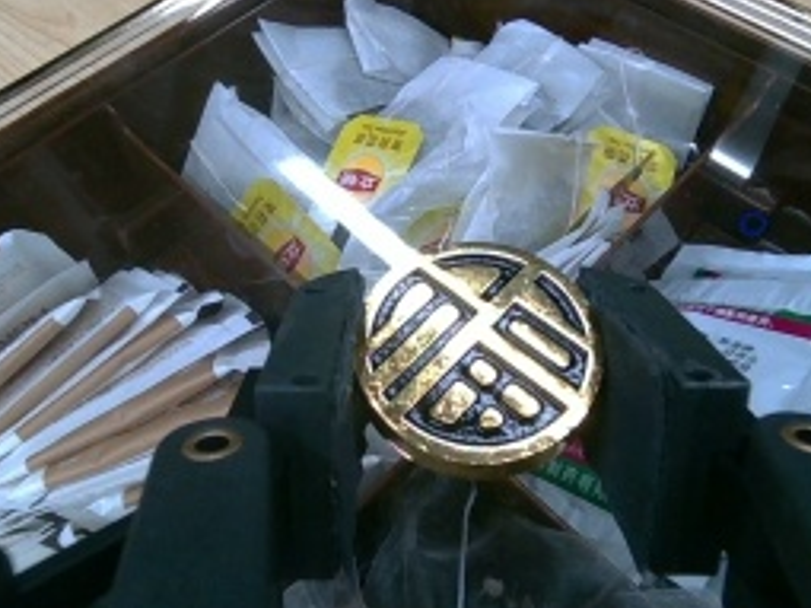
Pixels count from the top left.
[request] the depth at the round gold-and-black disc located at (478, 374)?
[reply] 8.6 centimeters
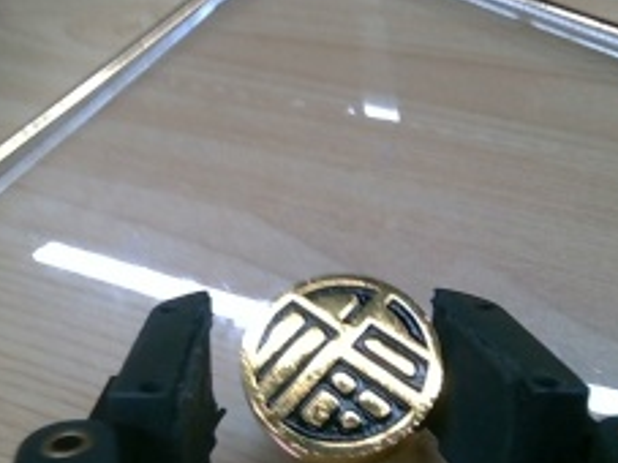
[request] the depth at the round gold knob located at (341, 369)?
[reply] 8.4 centimeters
